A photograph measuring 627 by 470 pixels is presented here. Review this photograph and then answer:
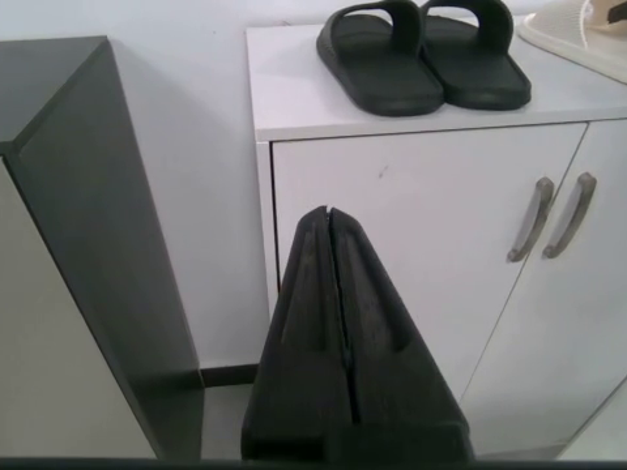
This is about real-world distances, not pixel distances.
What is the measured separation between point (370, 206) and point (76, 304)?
243mm

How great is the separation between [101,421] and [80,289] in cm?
20.6

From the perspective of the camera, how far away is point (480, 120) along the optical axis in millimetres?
268

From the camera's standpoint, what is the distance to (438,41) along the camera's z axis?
33.0 cm

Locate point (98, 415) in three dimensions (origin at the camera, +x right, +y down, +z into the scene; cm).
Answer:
(-22.9, 19.3, 43.7)

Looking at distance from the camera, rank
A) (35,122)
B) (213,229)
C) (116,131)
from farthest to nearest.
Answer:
(213,229) → (116,131) → (35,122)

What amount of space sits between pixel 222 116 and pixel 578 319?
430mm

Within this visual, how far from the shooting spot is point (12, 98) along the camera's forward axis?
0.29m

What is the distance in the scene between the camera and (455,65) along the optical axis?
29.5cm

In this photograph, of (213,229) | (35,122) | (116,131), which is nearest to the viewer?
(35,122)

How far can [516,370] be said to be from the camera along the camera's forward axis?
481mm

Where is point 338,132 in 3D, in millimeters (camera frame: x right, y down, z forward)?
(15, -62, 260)

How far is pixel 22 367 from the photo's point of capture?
370 millimetres

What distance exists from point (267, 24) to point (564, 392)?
556mm

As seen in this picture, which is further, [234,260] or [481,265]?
[234,260]

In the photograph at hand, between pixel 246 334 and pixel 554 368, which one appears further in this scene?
pixel 246 334

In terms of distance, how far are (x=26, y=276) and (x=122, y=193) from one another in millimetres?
150

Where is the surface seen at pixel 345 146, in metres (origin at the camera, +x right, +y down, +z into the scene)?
(0.020, -0.055, 0.266)

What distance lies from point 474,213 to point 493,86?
89mm

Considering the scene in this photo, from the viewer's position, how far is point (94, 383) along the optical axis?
15.73 inches

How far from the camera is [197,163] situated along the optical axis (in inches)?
20.42

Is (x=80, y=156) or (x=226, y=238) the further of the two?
(x=226, y=238)

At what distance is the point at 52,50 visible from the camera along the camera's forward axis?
1.252ft
